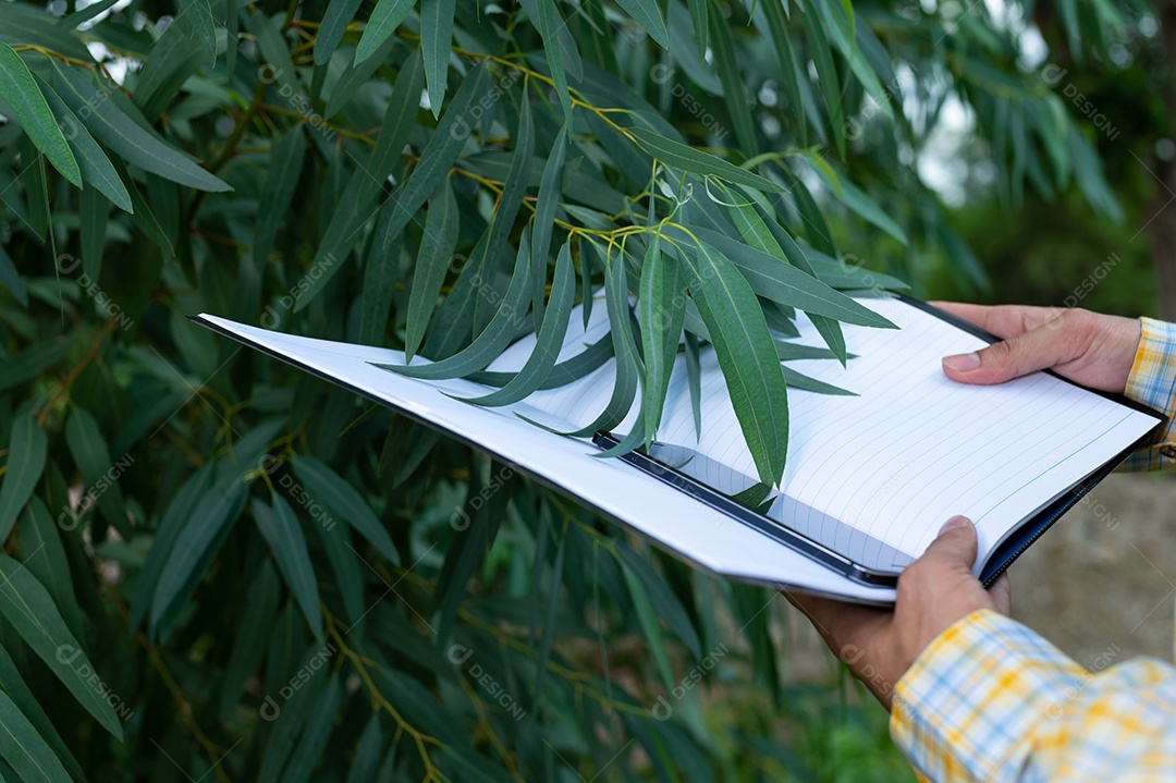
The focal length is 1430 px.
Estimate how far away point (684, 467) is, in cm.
59.0
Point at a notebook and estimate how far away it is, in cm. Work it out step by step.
Position in the image: (829, 467)
Endpoints: (194, 319), (1112, 467)
Apparent size = √((1112 - 194)² + (467 - 319)²) = 930 px
Actual size ≈ 37.0 cm
Depth = focal length × actual size / apparent size = 1430 × 37.0 / 930 = 56.9 cm
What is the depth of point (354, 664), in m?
0.81
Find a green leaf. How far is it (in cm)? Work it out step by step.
Position in the image: (744, 356)
Endpoints: (703, 244), (779, 478)
Apparent size = √((779 - 703)² + (478 - 244)²) = 246 px
Actual size ≈ 9.5 cm
Depth = focal length × actual size / apparent size = 1430 × 9.5 / 246 = 55.2 cm
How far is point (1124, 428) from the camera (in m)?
0.60
